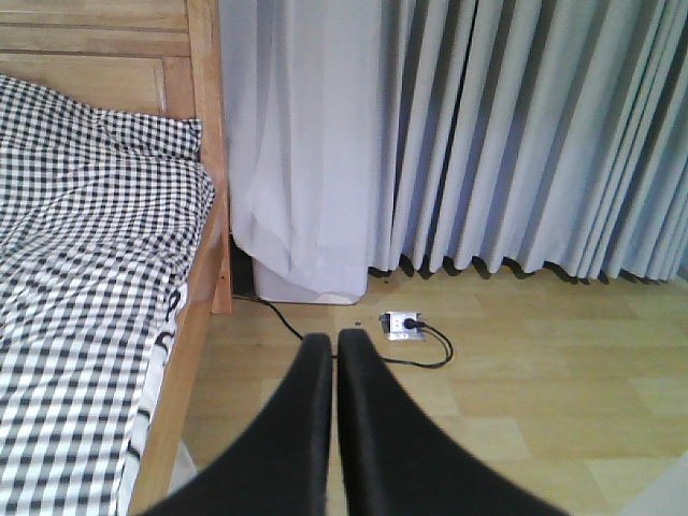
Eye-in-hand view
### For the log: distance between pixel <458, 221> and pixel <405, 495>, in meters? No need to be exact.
Best guess: 1.77 meters.

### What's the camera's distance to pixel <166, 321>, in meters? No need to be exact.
0.79 meters from the camera.

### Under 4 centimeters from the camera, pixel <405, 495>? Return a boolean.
false

